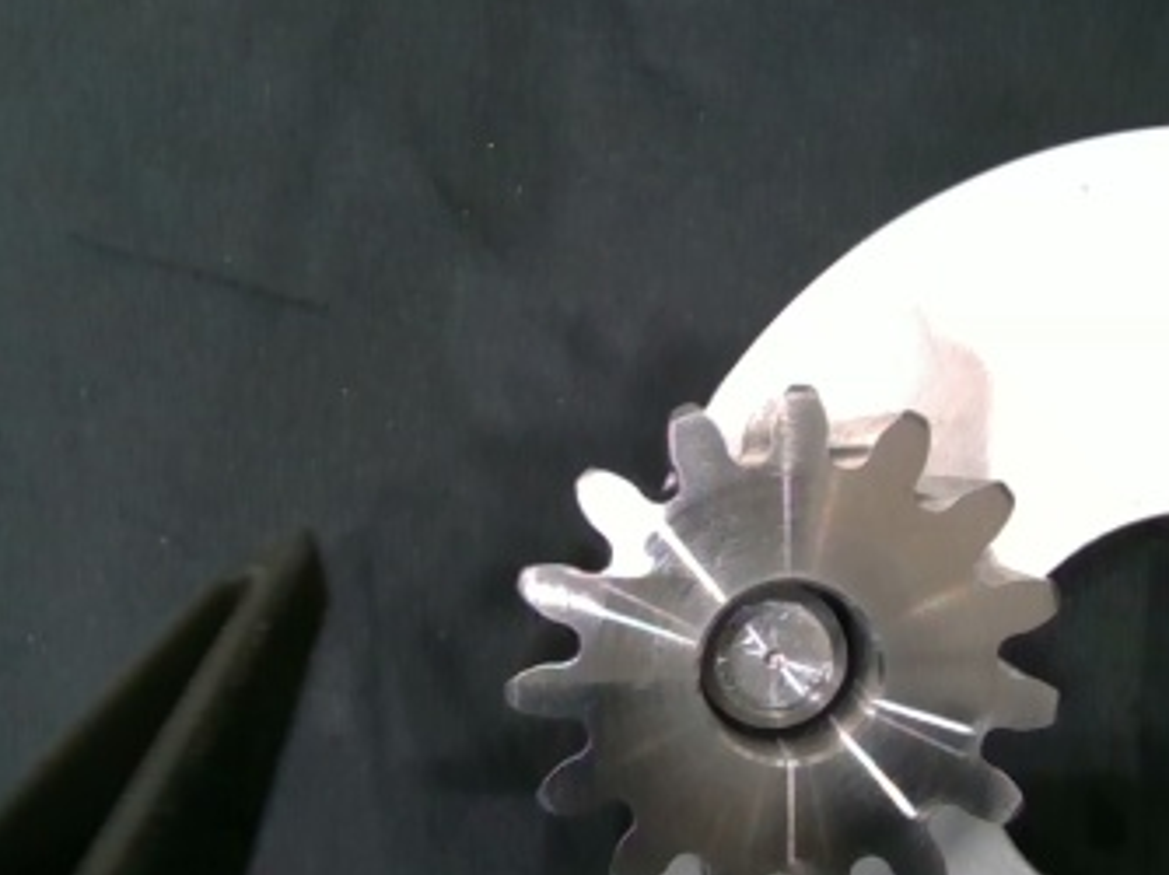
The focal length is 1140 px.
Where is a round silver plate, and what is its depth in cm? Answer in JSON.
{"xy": [1111, 309], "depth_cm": 12.8}
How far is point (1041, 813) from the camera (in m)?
0.141
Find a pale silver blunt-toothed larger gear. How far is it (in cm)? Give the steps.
Pixel: (785, 684)
Endpoints: (780, 400), (780, 873)
Apparent size = 873 − 400 = 473 px
Physical size ≈ 4.6 cm
Depth = focal length × physical size ÷ apparent size = 1140 × 4.6 ÷ 473 = 11.1 cm
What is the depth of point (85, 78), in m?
0.133
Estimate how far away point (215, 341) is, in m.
0.136
